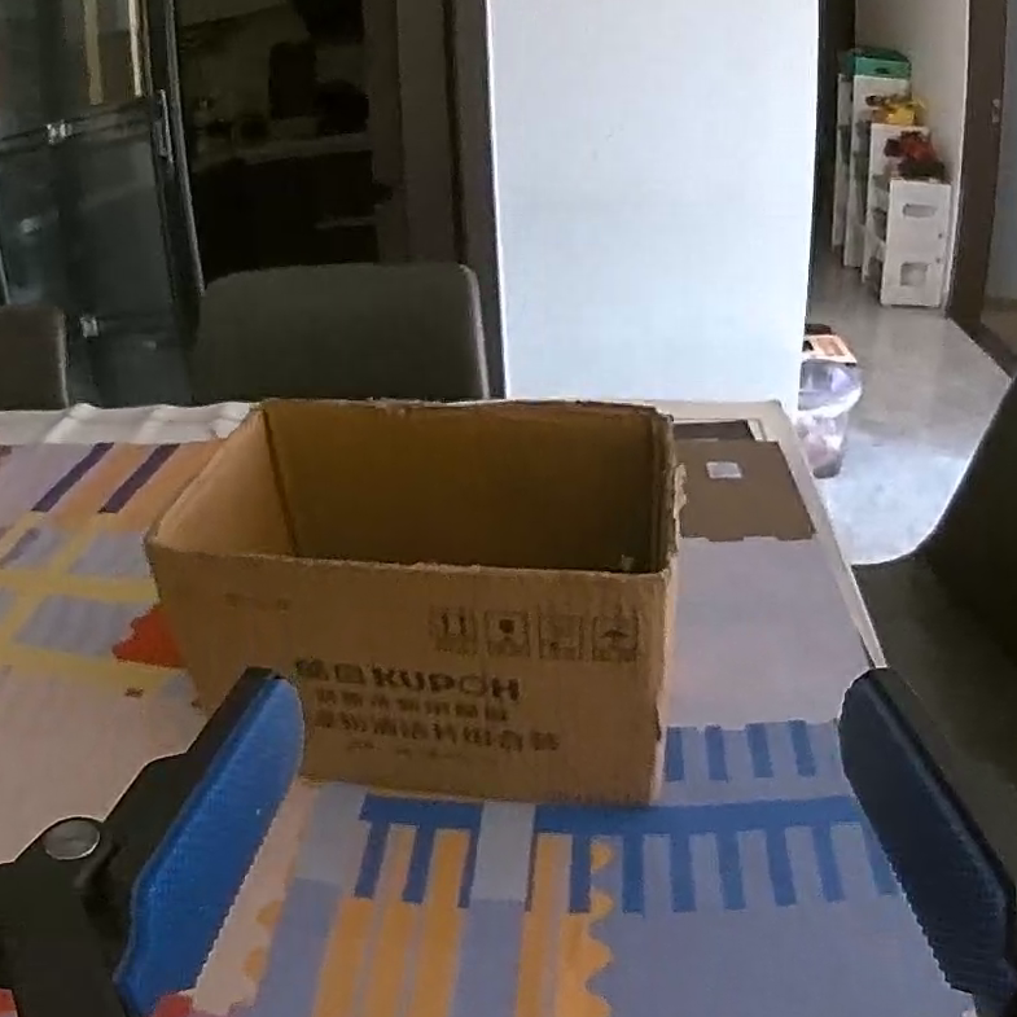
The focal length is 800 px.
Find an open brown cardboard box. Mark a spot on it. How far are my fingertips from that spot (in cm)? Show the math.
Where the fingertips would meet: at (578, 673), depth ≈ 12.9 cm
Open brown cardboard box: at (432, 638), depth ≈ 31.6 cm
Ahead = object depth − fingertip depth = 31.6 − 12.9 = 18.7 cm
Right of the fingertips ≈ -5.8 cm
Down from the fingertips ≈ 3.9 cm
Straight-line distance = √(ahead² + right² + down²) = √(18.7² + (-5.8)² + 3.9²) = 20.0 cm
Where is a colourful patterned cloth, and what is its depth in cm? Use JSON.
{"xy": [511, 961], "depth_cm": 29.2}
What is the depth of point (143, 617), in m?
0.50
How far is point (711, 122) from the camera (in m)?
1.35
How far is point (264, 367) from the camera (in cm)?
91.2
